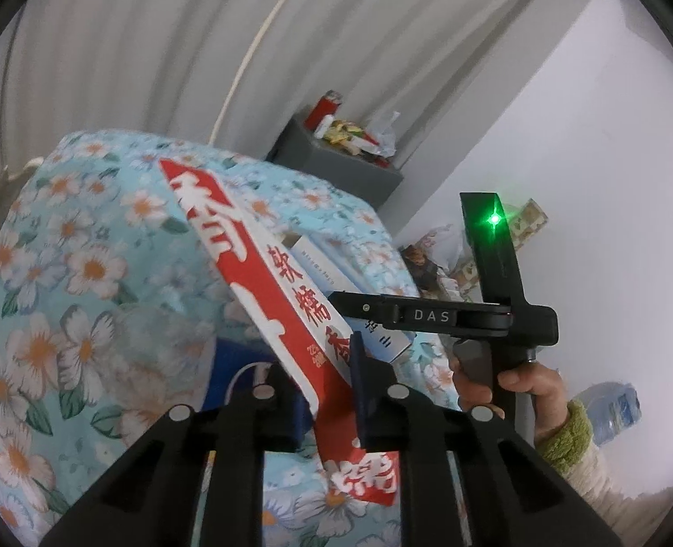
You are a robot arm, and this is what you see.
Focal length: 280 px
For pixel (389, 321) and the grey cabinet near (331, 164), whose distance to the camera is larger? grey cabinet near (331, 164)
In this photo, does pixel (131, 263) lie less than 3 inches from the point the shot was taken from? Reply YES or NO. NO
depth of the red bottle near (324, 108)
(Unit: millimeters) 933
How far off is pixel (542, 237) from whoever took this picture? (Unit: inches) 50.1
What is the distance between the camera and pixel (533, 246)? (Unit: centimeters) 131.6
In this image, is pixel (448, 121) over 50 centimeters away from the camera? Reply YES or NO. YES
